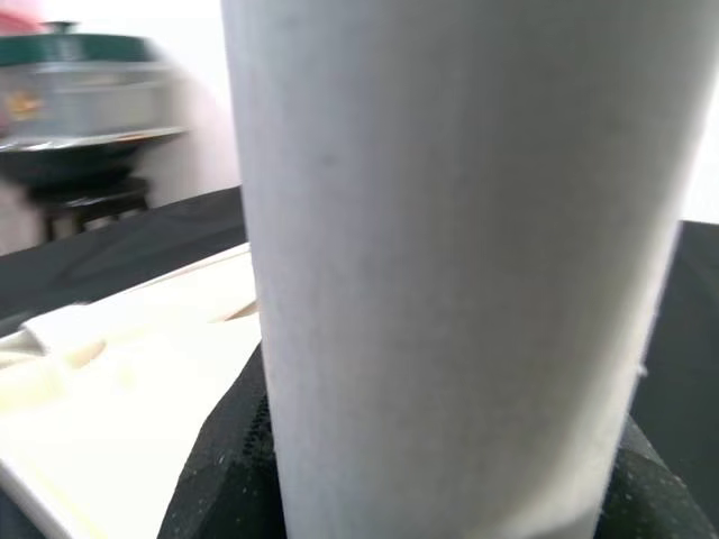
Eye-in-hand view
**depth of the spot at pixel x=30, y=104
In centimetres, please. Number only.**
82.9

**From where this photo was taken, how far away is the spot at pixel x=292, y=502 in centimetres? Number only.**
6.4

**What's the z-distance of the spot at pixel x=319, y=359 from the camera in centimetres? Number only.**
6.2

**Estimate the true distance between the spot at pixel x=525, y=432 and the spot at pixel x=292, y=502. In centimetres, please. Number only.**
3.4

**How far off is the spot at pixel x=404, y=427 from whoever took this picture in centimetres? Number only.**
6.3

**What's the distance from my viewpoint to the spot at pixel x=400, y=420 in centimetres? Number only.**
6.2

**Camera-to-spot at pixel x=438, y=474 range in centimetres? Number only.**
6.5

